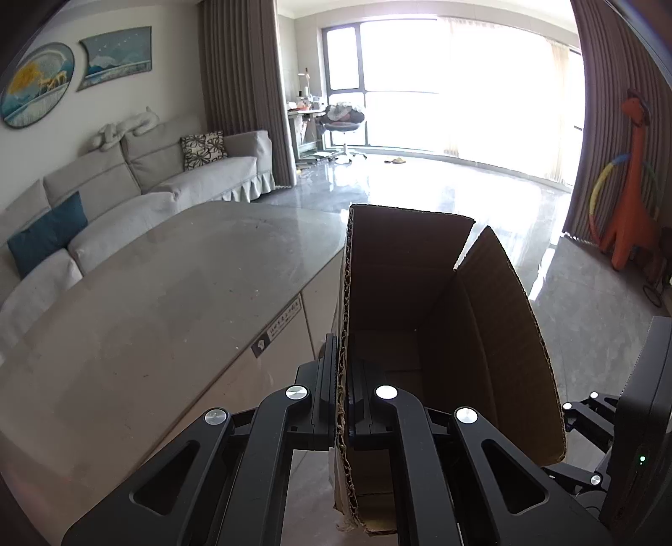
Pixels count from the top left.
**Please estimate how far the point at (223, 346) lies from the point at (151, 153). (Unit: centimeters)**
211 centimeters

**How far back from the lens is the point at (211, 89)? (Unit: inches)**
73 inches

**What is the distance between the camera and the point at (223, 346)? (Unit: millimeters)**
308 millimeters

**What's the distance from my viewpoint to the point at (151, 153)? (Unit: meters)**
1.49 meters

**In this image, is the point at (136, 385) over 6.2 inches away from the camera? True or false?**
true

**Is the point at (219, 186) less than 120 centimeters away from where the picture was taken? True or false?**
false

